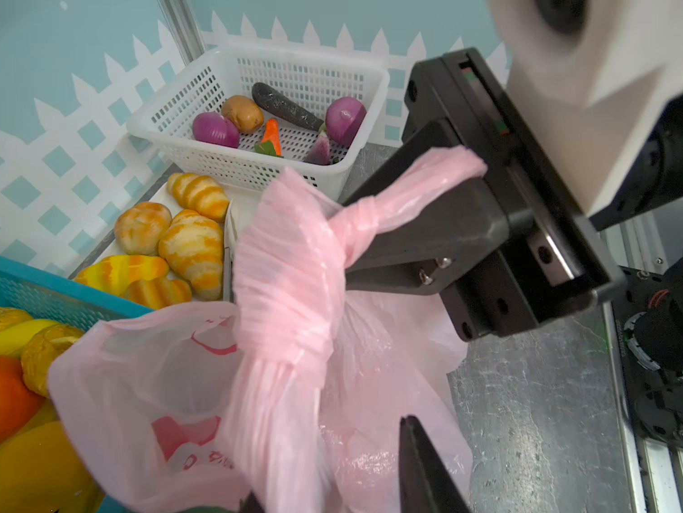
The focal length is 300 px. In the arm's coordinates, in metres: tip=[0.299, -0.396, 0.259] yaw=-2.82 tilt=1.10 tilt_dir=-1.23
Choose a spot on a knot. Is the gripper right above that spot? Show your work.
Knot: pixel (290, 306)
Spot straight below the gripper: (361, 479)
Error right in the picture ~ -0.012 m
Error up in the picture ~ 0.020 m
Picture right, in the arm's axes = (cos(yaw), sin(yaw)) = (cos(-2.82), sin(-2.82)) = (-0.949, -0.316)
Picture up, in the arm's axes = (-sin(yaw), cos(yaw)) = (0.316, -0.949)
Move = error right * picture right + error up * picture up = -0.012 * (-0.949, -0.316) + 0.020 * (0.316, -0.949) = (0.018, -0.015) m
New position = tip + move = (0.299, -0.396) + (0.018, -0.015) = (0.317, -0.411) m
Length of the move = sqrt(0.018**2 + (-0.015)**2) = 0.023 m
Lined up (within 0.02 m)? 0.023 >= 0.02, so no
